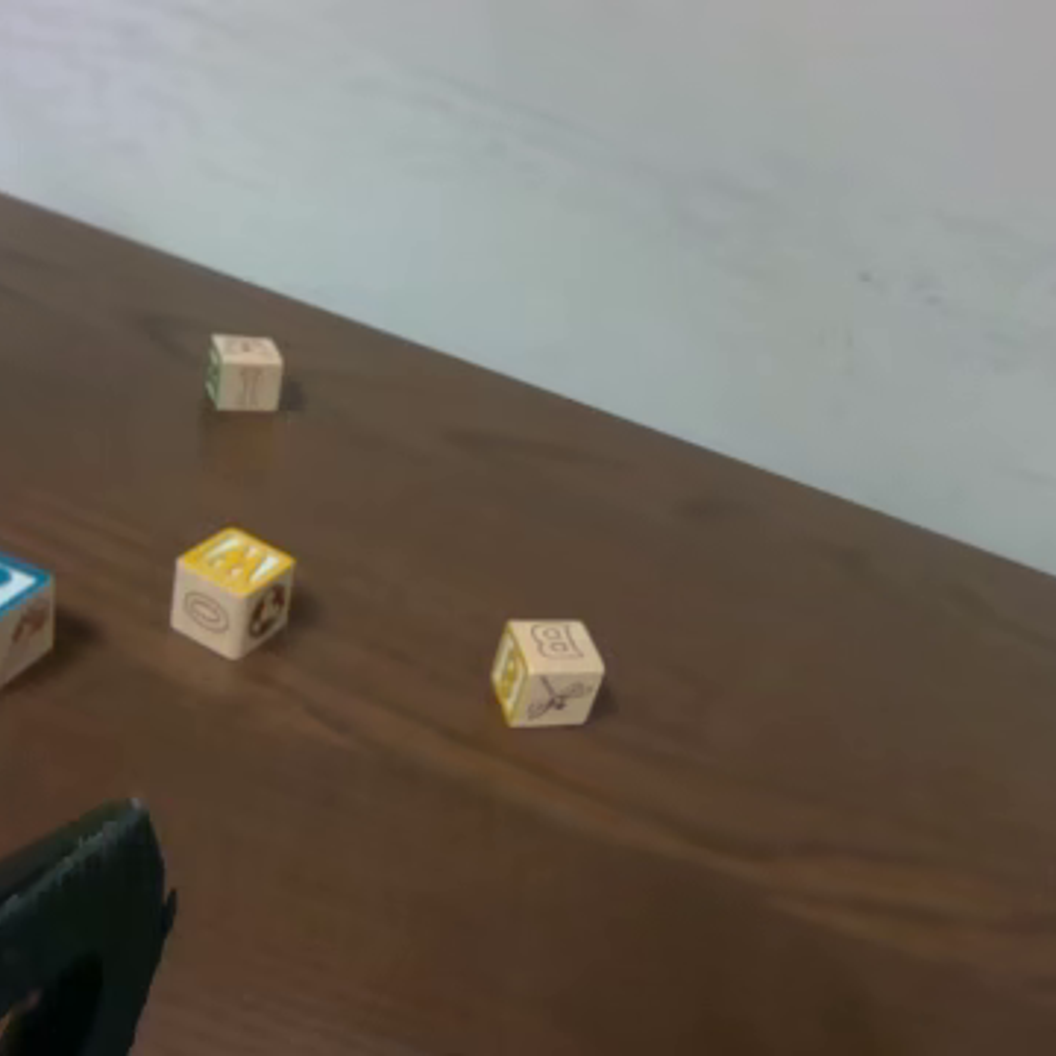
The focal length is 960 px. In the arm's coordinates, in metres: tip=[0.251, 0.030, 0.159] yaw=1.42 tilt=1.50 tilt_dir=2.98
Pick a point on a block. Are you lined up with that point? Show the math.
Block: pixel (230, 602)
Going straight down, the gripper lands: below the picture
Error right in the picture ≈ -0.100 m
Error up in the picture ≈ 0.208 m
Picture right, in the arm's axes = (cos(yaw), sin(yaw)) = (cos(1.42), sin(1.42)) = (0.150, 0.989)
Picture up, in the arm's axes = (-sin(yaw), cos(yaw)) = (-0.989, 0.150)
Move = error right × picture right + error up × picture up = -0.100 × (0.150, 0.989) + 0.208 × (-0.989, 0.150) = (-0.221, -0.068) m
Target = tip + move = (0.251, 0.030) + (-0.221, -0.068) = (0.030, -0.038) m
Length of the move = √((-0.221)² + (-0.068)²) = 0.231 m
Lined up (within 0.02 m)? 0.231 ≥ 0.02, so no
